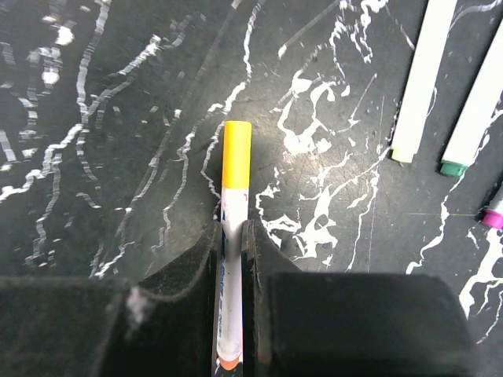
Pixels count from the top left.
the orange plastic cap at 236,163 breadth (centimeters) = 1.2
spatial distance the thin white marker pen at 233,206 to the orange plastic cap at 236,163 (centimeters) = 1.9
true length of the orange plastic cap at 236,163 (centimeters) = 3.0
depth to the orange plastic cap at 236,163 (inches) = 5.4
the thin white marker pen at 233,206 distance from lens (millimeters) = 139
